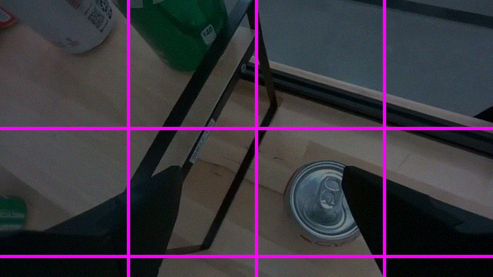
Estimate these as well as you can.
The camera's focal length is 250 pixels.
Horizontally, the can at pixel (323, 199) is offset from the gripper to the right.
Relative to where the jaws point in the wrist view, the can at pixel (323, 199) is 4.9 cm down.
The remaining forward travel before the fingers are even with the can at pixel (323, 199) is 5.4 cm.
